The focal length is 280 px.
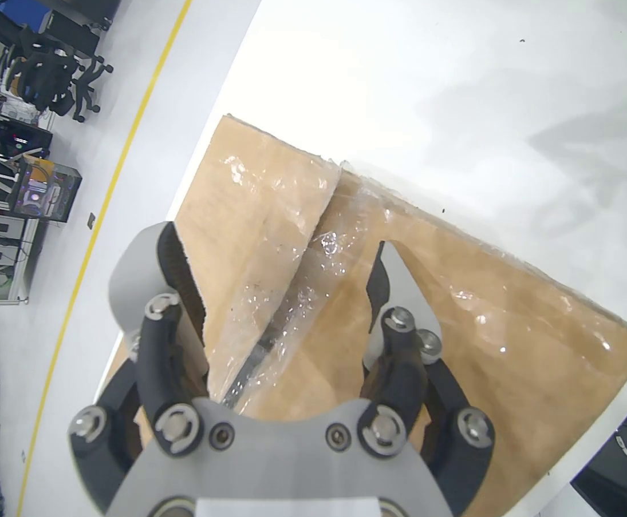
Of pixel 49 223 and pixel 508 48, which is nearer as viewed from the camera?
pixel 508 48

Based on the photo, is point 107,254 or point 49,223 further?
point 49,223

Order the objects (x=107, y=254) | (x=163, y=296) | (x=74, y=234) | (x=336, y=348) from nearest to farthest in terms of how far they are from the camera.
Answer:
(x=163, y=296) < (x=336, y=348) < (x=107, y=254) < (x=74, y=234)

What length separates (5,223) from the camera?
203.2 cm

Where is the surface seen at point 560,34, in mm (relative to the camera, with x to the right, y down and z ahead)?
(224, -201, 231)

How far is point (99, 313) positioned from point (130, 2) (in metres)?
2.687

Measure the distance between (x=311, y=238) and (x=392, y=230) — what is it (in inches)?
1.46

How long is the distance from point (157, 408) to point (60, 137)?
371.7 centimetres

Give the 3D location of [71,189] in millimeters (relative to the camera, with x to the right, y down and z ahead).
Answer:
(-2033, -581, 2005)

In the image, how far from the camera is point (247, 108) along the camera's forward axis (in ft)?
1.306

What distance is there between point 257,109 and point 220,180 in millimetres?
269

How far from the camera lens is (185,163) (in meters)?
1.413

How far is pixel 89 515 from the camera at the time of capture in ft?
5.226

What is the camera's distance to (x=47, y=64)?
1675mm

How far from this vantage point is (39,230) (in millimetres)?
2367

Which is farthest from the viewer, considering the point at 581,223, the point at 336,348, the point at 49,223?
the point at 49,223

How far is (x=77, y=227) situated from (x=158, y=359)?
270.1 centimetres

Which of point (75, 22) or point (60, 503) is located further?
point (75, 22)

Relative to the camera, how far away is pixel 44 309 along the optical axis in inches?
85.34

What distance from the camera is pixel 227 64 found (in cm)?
133.2

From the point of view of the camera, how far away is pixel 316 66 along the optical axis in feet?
1.137

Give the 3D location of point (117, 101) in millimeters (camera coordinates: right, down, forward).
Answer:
(-1533, -1236, 1874)

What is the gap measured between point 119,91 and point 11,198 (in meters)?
1.225
